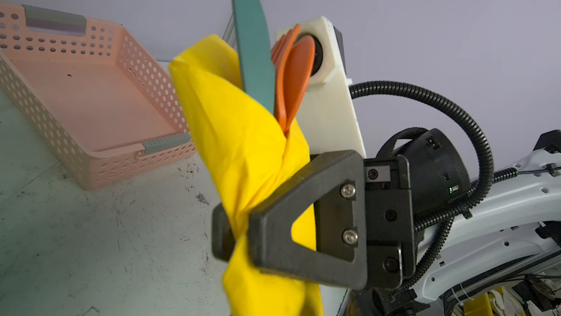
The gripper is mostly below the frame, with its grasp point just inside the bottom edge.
1. How far must the jaws travel forward to reach the level of the teal knife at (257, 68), in centimetres?
2.6cm
2. Which way should the end effector shift to line up with the teal knife, left or right?
left
3. Vertical misalignment, gripper frame, to the teal knife: how much and which way, in centimetres?
up: 8.0cm
